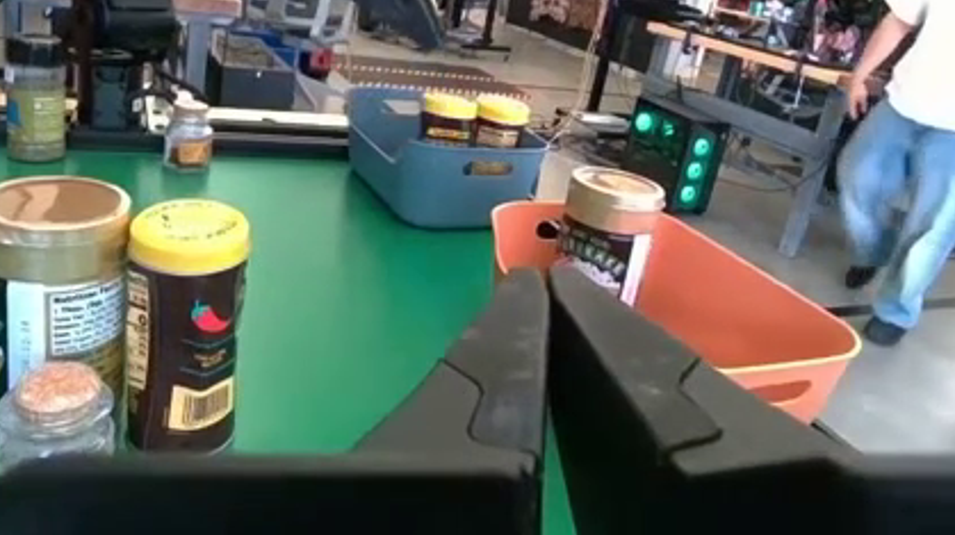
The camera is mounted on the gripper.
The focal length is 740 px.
Prompt: In a per-half count of items, which half's total, left or right, does the tan lid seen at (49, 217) add to?
Response: left

Prompt: Moving the tan lid the least distance sideways to touch a side border, which border, left or right, would it touch?
Response: left

Prompt: Suppose the image is rotated 180 degrees. Which of the jar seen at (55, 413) or the tan lid would end up nearer the top edge?
Response: the jar

